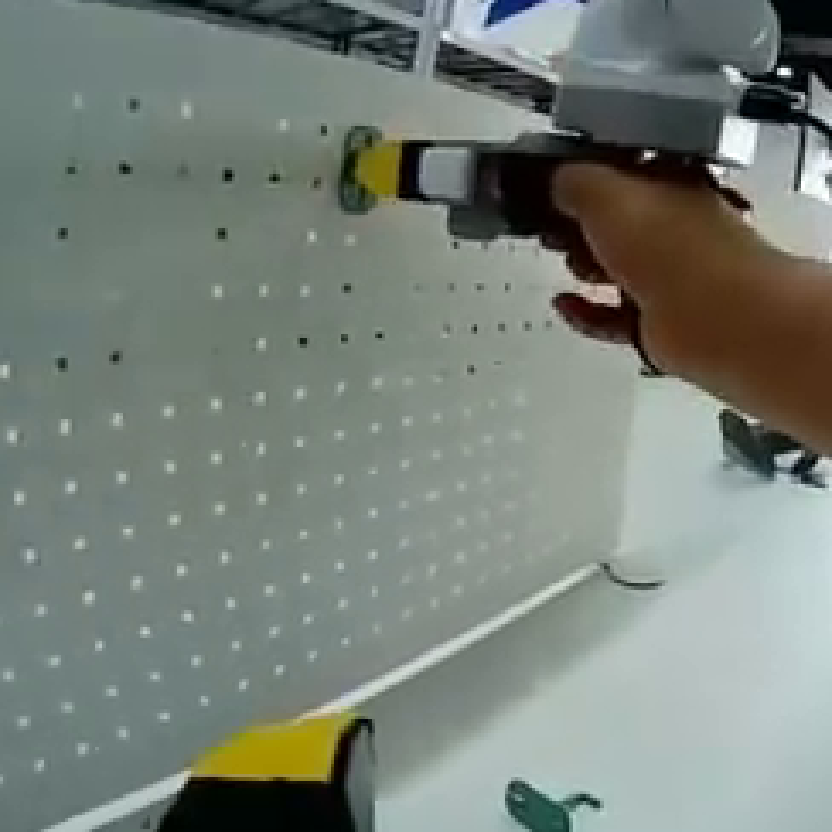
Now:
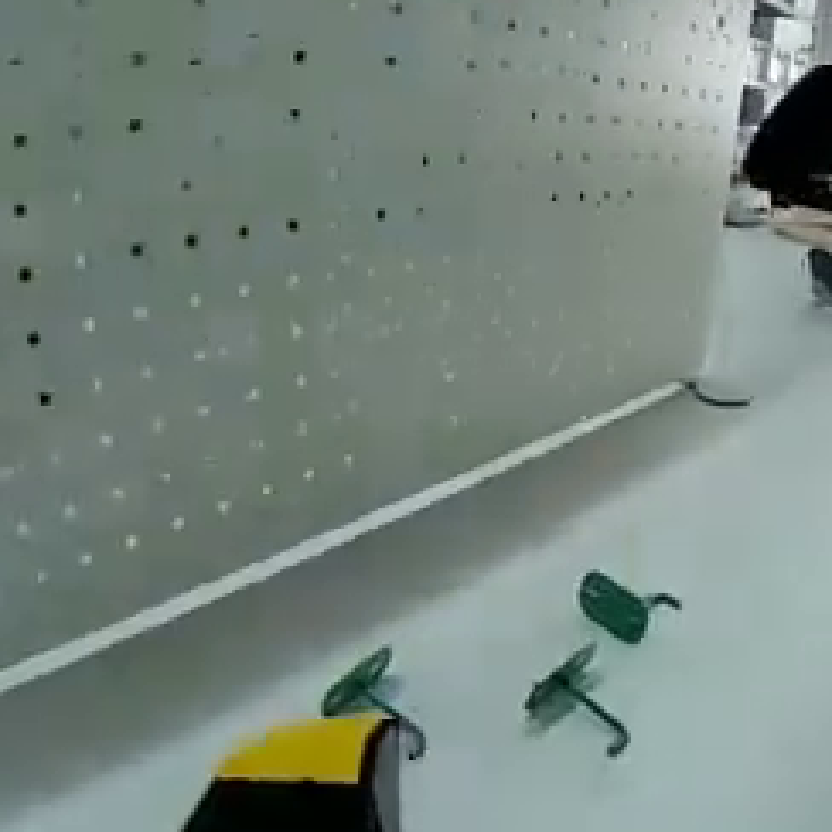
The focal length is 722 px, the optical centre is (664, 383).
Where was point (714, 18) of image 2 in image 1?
hidden
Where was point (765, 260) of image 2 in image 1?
[678, 417]
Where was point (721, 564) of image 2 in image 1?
[639, 759]
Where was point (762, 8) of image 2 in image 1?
hidden
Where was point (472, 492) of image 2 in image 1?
[397, 690]
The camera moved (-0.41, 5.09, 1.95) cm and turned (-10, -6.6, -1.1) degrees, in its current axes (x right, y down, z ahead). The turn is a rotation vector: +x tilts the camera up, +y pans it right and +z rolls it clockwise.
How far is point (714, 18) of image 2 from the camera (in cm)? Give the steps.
Match in image 1: hidden, so can't triangulate
Estimated depth ~ 50.8 cm
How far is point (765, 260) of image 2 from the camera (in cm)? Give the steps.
Match in image 1: (678, 417)
Lens distortion: small
Without the rotation = (678, 417) rotated by (10, 6.6, 1.1) degrees = (763, 291)
Parallax in y = 291 - 260 = 31 px
Pixels from centre = 291 - 383 = -92 px
Depth = (focal length * move down - pixels from centre * move ahead) / parallax = (722 * 5.09 - (-92) * 1.95) / 31 = (3674.98 - (-179.4)) / 31 = 3854.38 / 31 = 124.3 cm
